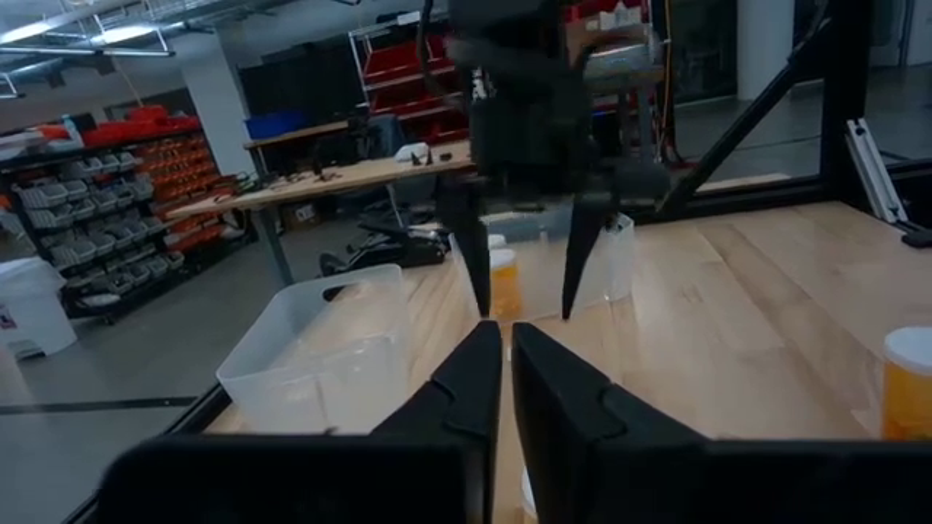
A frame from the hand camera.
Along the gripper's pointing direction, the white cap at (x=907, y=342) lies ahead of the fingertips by 15.3 centimetres.
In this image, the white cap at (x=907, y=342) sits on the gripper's right.
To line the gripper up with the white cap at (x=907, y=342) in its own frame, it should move 25.3 centimetres right and 8.4 centimetres down.
